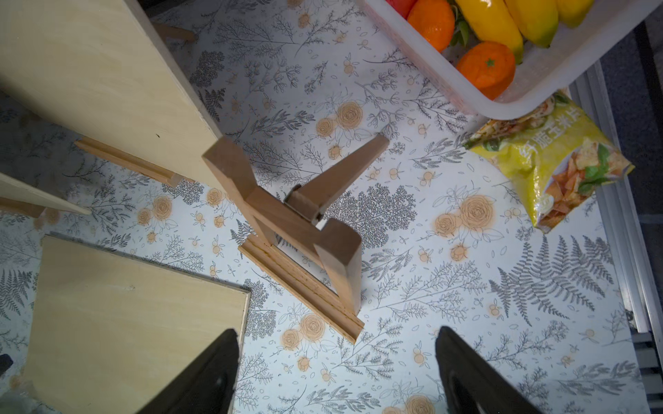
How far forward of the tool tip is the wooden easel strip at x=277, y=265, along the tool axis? 182 millimetres ahead.
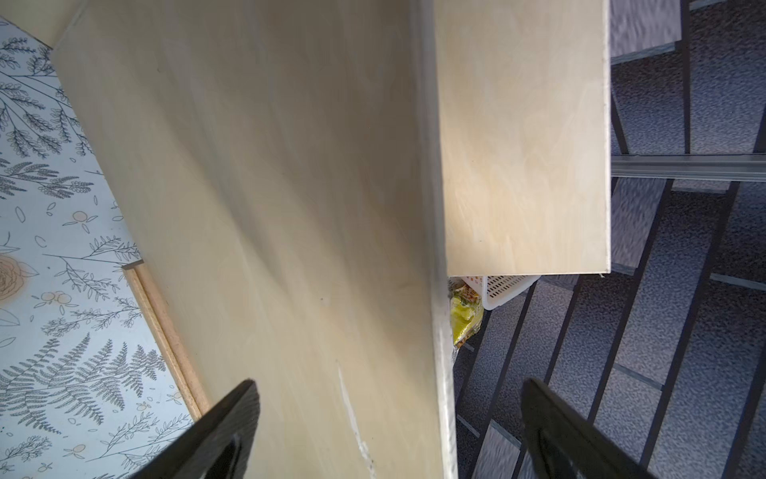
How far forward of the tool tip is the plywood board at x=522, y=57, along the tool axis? 127 millimetres ahead.
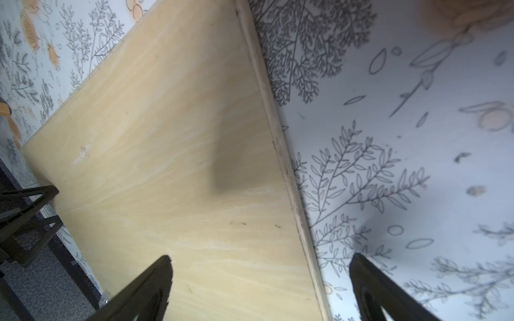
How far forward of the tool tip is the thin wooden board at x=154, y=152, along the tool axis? 73 millimetres ahead.
